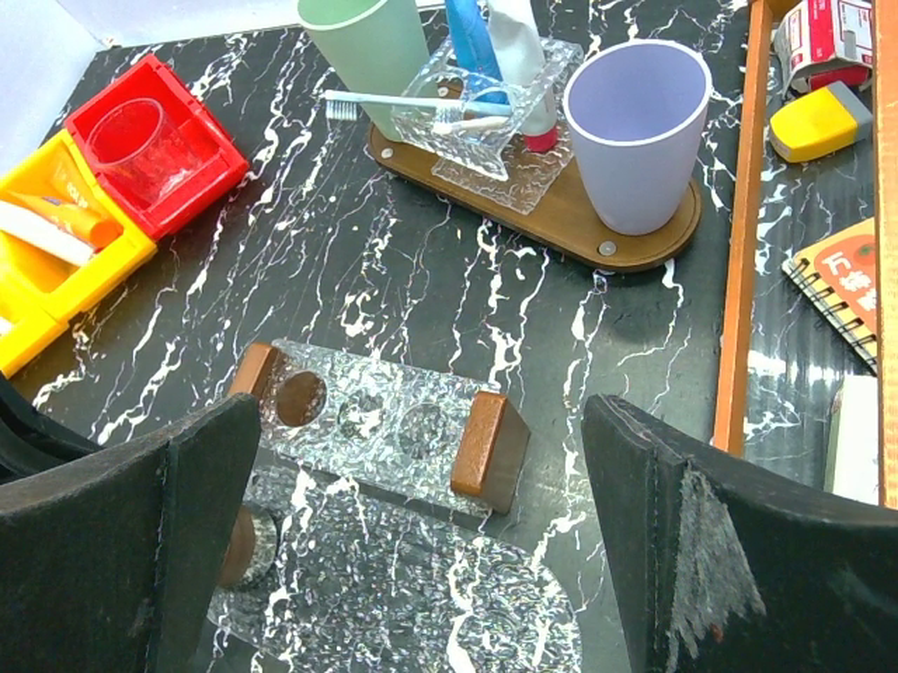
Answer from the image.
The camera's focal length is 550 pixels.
Question: Along the gripper's pointing direction, how far is the fingertip plane from the wooden tray at x=566, y=223? Answer in a sentence.
Answer: In the pointing direction, the distance still to close between the jaws and the wooden tray at x=566, y=223 is 241 mm.

Question: Side of the lilac cup at x=637, y=98 with respect to the end effector: left or right? Answer in a sentence.
Answer: The lilac cup at x=637, y=98 lies to the gripper's right.

Question: Determine the left-right offset of the blue tube from the fingertips. Answer in a sentence.
Answer: The left/right displacement of the blue tube relative to the tool tip is 27 mm right.

Question: Please say if the wooden tray at x=566, y=223 is on the left or right of the tool. Answer in a sentence.
Answer: Compared with the jaws, the wooden tray at x=566, y=223 is off to the right.

Question: how far ahead along the gripper direction is the blue tube
Answer in a sentence.
Answer: Only counting the approach direction, the blue tube is forward of the fingertip plane by 315 mm.

Question: Is the closest approach of the TCP's axis to the green cup at x=372, y=41 within 40 mm? Write 1 for yes and 0 for no.
Answer: 0

Question: How far forward along the gripper's axis does the green cup at x=372, y=41 sit relative to the gripper's fingertips? Answer in a sentence.
Answer: Along the tool axis, the green cup at x=372, y=41 sits beyond the tool tip by 329 mm.

